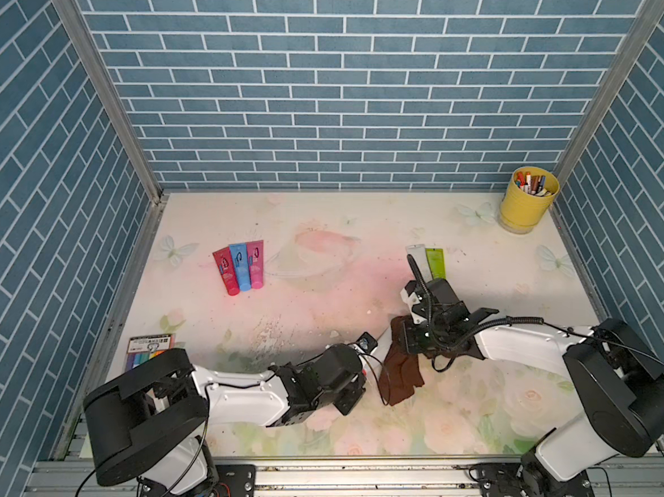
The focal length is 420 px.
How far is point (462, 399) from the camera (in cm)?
85.9
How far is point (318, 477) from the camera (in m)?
0.771
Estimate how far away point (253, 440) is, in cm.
80.7
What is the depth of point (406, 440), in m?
0.810
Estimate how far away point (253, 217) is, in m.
1.172
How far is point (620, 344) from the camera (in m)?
0.487
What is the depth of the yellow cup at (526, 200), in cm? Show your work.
Physical span: about 11.7 cm
Edge pixels: (503, 193), (549, 208)
Apparent span = sqrt((549 - 503)^2 + (208 - 193)^2) = 48 px
Distance = focal length * physical span / apparent span = 420 * 11.7 / 48 = 102.4 cm
